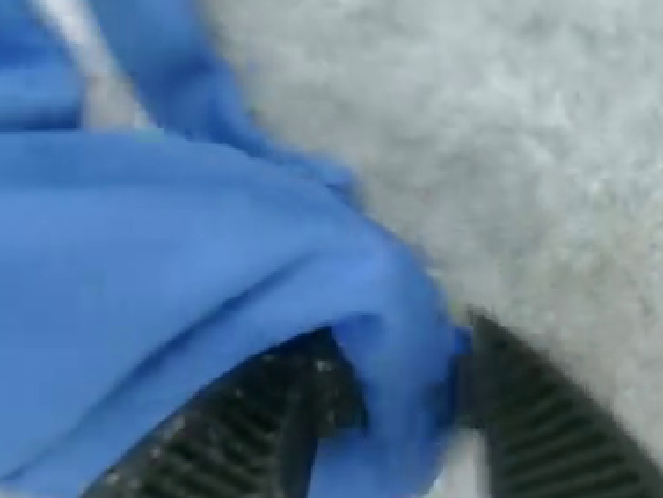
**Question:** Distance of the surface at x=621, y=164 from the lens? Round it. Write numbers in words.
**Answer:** five inches

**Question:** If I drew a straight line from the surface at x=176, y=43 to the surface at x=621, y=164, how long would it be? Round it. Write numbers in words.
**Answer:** three inches

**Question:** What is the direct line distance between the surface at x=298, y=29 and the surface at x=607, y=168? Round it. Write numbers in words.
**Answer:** two inches

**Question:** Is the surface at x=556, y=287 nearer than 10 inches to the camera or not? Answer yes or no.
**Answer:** yes

